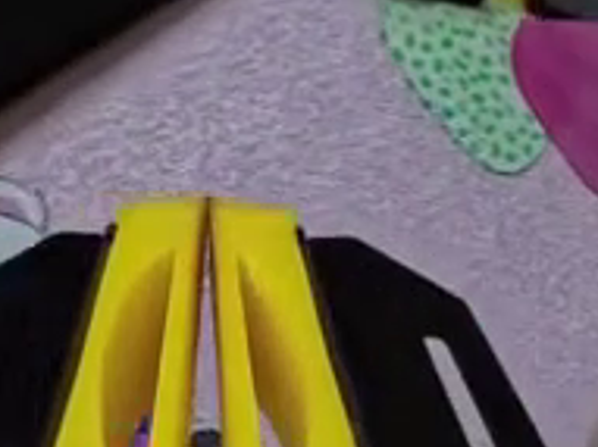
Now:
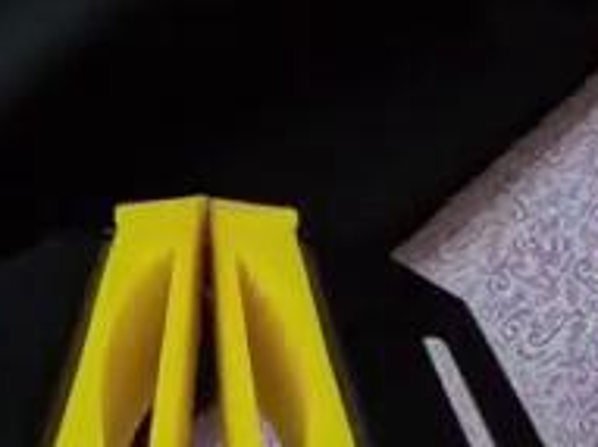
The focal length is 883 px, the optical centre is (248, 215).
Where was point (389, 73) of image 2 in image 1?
out of view
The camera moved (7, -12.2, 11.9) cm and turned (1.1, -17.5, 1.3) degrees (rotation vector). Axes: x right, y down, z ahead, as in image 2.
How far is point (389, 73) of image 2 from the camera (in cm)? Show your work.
Match in image 1: out of view, so can't triangulate
Depth ≈ 28.9 cm
